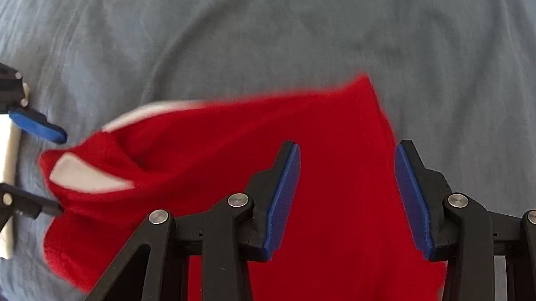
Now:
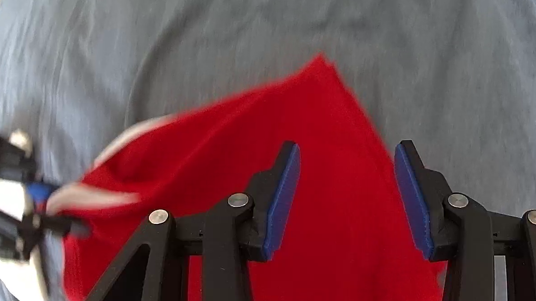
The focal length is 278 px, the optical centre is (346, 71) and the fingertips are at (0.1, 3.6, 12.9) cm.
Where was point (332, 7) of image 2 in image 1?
[371, 31]
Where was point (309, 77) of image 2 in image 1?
[351, 94]
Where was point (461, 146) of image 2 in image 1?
[469, 179]
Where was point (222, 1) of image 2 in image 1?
[264, 1]
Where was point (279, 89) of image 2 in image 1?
[317, 99]
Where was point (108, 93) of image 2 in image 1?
[126, 62]
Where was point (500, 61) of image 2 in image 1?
[513, 110]
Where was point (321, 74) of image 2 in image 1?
[363, 93]
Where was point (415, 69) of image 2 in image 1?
[438, 103]
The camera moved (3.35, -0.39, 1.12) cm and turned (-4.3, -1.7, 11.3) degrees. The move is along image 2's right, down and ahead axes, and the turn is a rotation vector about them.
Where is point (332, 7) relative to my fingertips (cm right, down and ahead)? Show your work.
Match in image 1: (371, 31)
Lens distortion: small
Without the rotation = (371, 31) rotated by (4.3, 1.7, -11.3) degrees = (369, 4)
Parallax in x = 369 - 332 = 37 px
Pixels from centre = 369 - 346 = 23 px
Depth = (focal length · move right - pixels from centre · move ahead) / parallax = (278 · 3.35 - 23 · 1.12) / 37 = (931.3 - 25.76) / 37 = 905.54 / 37 = 24.5 cm
Right of the camera = (x - centre x) · depth / focal length = (332 - 346) · 24.5 / 278 = -1.2 cm
Down from the camera = (y - centre y) · depth / focal length = (7 - 71) · 24.5 / 278 = -5.6 cm
Offset = (right, down, depth) - fingertips = (-1.2, -5.6, 24.5) - (0.1, 3.6, 12.9) = (-1.3, -9.2, 11.6) cm
Between the fingers? no
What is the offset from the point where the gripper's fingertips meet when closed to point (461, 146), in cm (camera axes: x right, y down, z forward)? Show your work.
Match in image 1: (469, 179)
Lens distortion: too large to triangulate
Estimated depth ≈ 18.1 cm
Right of the camera ≈ 8.2 cm
Down from the camera ≈ 5.4 cm
Offset = (right, down, depth) - fingertips = (8.2, 5.4, 18.1) - (0.1, 3.6, 12.9) = (8.1, 1.8, 5.2) cm
Between the fingers? no
